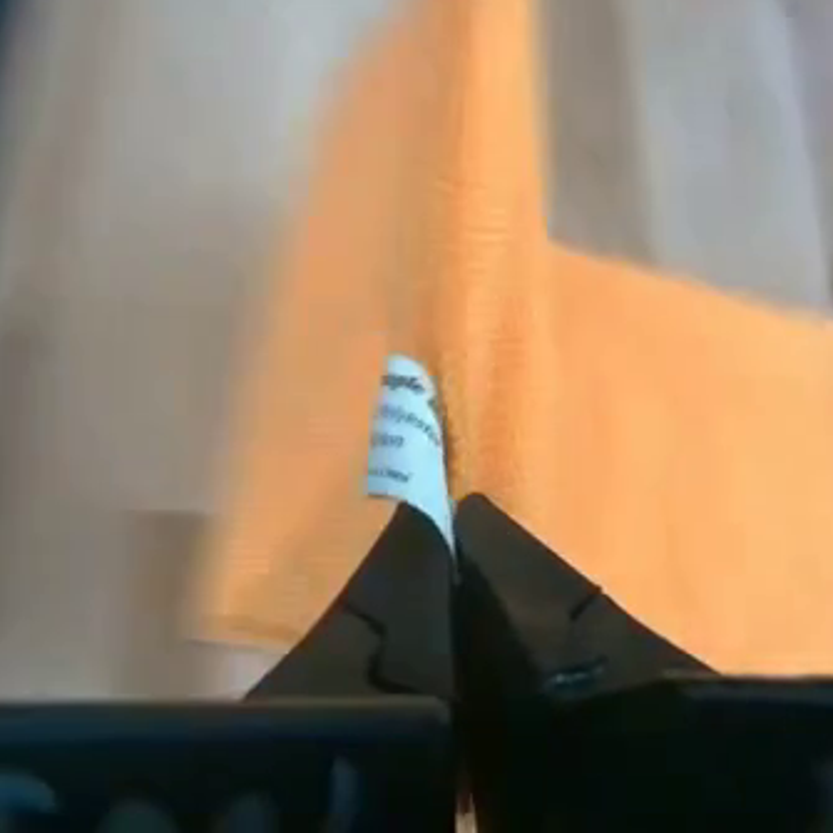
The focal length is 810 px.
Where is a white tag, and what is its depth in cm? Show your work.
Pixel: (406, 476)
Edges: (368, 458), (442, 450)
Apparent size = sqrt((442 - 368)^2 + (458 - 450)^2) = 74 px
Real size ≈ 1.0 cm
Depth = focal length * real size / apparent size = 810 * 1.0 / 74 = 10.9 cm
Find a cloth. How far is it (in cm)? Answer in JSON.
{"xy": [682, 423], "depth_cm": 29.3}
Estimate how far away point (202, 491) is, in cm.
23.4
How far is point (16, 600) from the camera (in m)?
0.21
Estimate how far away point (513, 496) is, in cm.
26.1
